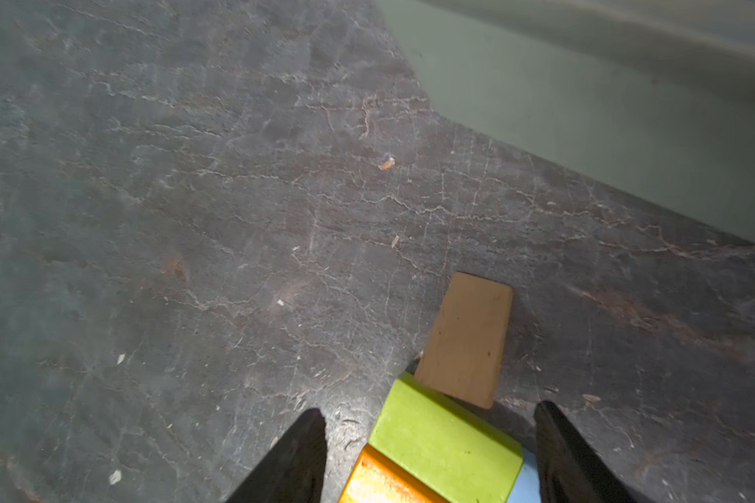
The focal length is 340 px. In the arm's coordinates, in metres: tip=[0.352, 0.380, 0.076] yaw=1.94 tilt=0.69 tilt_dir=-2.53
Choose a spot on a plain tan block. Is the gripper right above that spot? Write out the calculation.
Plain tan block: pixel (473, 345)
Spot straight below the gripper: (450, 400)
Gap right in the image ≈ 0.010 m
Gap up in the image ≈ 0.021 m
Image right, in the arm's axes = (cos(yaw), sin(yaw)) = (cos(1.94), sin(1.94)) = (-0.361, 0.933)
Image up, in the arm's axes = (-sin(yaw), cos(yaw)) = (-0.933, -0.361)
Move = gap right × image right + gap up × image up = 0.010 × (-0.361, 0.933) + 0.021 × (-0.933, -0.361) = (-0.023, 0.002) m
Goal = tip + move = (0.352, 0.380) + (-0.023, 0.002) = (0.329, 0.382) m
Distance to move = √((-0.023)² + 0.002²) = 0.023 m
Lined up (within 0.02 m)? 0.023 ≥ 0.02, so no
